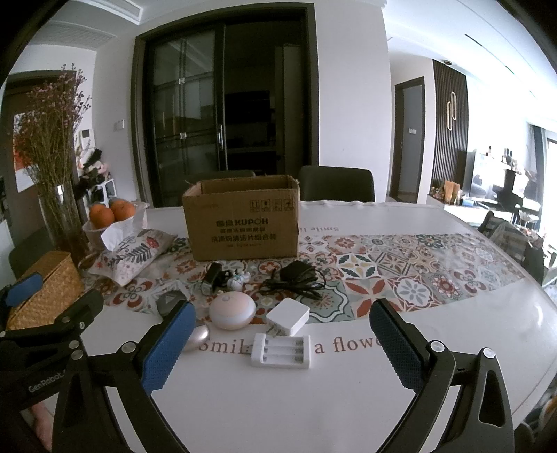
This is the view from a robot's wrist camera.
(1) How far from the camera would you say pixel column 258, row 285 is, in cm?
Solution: It's roughly 38.1 centimeters from the lens.
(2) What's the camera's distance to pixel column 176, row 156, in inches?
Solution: Around 62.5 inches.
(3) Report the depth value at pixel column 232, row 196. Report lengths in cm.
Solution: Close to 37.9 centimeters.
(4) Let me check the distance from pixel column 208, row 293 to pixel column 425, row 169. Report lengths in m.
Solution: Approximately 3.112 meters.
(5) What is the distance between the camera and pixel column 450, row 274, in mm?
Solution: Around 374 millimeters.
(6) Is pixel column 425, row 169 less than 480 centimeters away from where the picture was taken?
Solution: Yes
